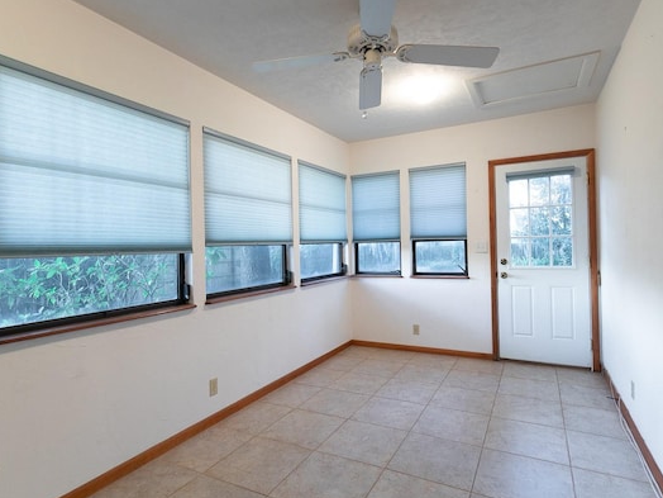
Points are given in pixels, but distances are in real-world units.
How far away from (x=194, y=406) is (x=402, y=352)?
8.18 feet

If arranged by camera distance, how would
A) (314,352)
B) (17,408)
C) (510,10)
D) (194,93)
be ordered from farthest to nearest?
(314,352)
(194,93)
(510,10)
(17,408)

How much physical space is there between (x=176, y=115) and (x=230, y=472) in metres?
2.25

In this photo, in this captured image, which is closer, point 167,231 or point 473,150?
point 167,231

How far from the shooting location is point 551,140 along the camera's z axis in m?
3.62

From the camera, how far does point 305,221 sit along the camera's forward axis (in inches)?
151

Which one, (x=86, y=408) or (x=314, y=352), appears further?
(x=314, y=352)

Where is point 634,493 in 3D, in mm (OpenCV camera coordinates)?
(1536, 1234, 1835)

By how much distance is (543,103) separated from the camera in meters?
3.41

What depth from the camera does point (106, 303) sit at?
85.7 inches

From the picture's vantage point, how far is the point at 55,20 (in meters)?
1.88

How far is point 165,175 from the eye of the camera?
94.6 inches

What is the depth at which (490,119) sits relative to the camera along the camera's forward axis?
384 cm

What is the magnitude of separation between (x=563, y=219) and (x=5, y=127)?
4251 mm

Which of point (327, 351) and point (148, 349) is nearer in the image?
point (148, 349)

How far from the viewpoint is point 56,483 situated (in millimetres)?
1848

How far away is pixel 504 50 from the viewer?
2.44 m

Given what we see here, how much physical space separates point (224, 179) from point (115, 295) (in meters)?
1.13

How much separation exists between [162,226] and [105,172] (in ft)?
1.47

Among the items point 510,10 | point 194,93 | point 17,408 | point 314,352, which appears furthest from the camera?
point 314,352

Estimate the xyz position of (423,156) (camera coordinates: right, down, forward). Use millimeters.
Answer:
(1064, -1068, 4196)

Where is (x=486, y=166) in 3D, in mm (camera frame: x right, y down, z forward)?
(1667, -884, 3886)

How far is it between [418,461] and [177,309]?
5.82 ft
